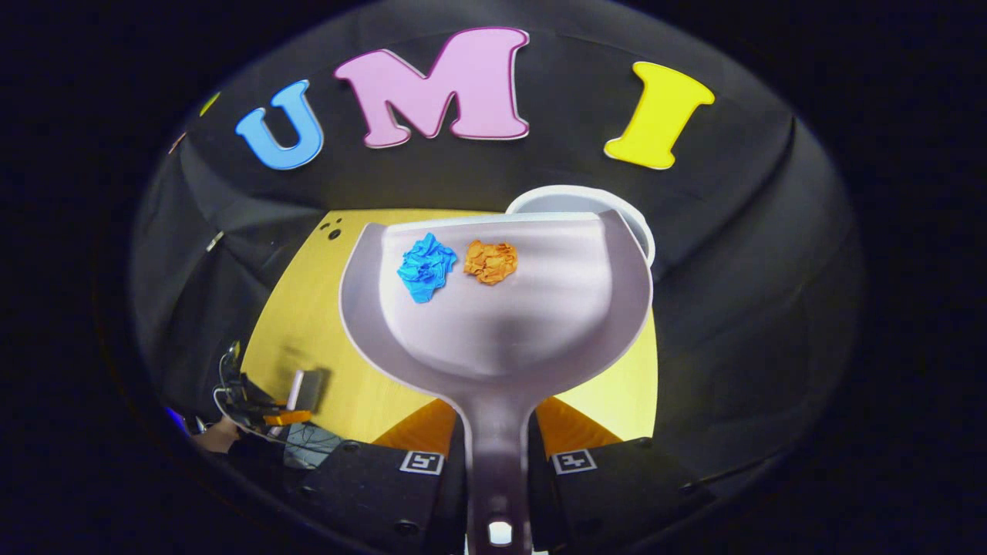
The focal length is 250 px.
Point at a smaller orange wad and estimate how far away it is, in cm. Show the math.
Location: (491, 261)
Endpoints: (465, 261), (517, 265)
Span in pixels = √((517 − 465)² + (265 − 261)²) = 52 px
True span ≈ 3.9 cm
Depth = focal length × true span ÷ span in pixels = 250 × 3.9 ÷ 52 = 18.8 cm
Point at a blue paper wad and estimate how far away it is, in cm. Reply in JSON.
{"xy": [426, 265], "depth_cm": 18.1}
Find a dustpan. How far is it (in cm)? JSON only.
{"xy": [493, 308], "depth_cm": 17.3}
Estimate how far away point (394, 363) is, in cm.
13.3
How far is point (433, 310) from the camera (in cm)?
17.5
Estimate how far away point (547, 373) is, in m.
0.139
